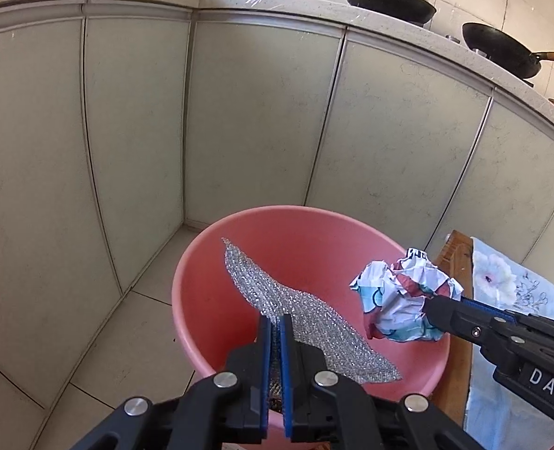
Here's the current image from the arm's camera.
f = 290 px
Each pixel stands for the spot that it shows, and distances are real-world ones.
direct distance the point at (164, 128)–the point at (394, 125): 568 millimeters.
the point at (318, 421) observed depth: 62 millimeters.
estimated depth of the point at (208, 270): 237 millimeters.
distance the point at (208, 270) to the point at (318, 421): 189 millimeters.
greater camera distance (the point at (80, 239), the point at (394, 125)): The point at (394, 125).
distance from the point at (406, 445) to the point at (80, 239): 573 millimeters.
